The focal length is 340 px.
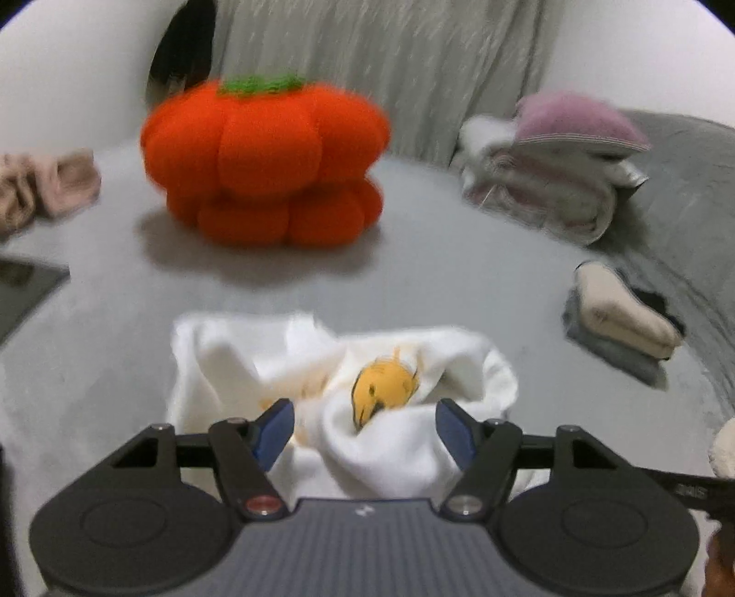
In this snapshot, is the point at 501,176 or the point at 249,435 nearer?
the point at 249,435

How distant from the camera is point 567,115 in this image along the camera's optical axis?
0.690 m

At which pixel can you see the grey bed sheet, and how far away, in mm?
[413, 285], 469 mm

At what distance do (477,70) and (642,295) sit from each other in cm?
209.3

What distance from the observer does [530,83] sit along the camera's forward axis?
5.786ft

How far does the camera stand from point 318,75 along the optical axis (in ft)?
5.995

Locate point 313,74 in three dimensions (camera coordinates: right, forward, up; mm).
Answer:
(-343, 1823, 1645)

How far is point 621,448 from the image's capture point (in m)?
0.290

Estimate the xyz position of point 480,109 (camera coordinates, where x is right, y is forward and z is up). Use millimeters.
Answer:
(796, 1934, 1463)

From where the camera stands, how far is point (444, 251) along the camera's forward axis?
59.8cm

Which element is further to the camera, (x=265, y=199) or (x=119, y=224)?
(x=119, y=224)

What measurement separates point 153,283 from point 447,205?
74.5cm

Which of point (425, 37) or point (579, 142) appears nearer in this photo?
point (579, 142)

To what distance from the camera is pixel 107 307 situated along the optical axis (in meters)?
0.295

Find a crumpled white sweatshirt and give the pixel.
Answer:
[381,441]

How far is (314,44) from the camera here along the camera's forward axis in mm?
1690

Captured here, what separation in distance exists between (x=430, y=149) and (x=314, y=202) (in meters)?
2.024

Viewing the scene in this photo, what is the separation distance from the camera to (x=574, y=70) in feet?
4.494

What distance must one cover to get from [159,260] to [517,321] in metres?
0.496
